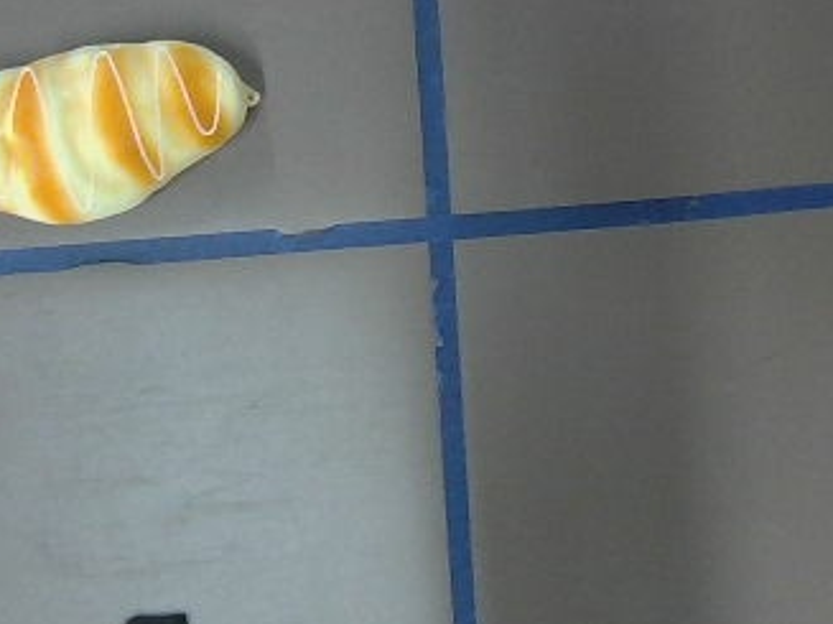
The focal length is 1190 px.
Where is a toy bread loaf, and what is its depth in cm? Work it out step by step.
Location: (70, 131)
Edges: (53, 57), (94, 220)
Span in the image = √((94 − 53)² + (220 − 57)²) = 168 px
Actual span ≈ 5.9 cm
Distance = focal length × actual span ÷ span in the image = 1190 × 5.9 ÷ 168 = 41.8 cm
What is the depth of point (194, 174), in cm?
46.1
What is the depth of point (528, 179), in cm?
46.5
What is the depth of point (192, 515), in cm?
48.4
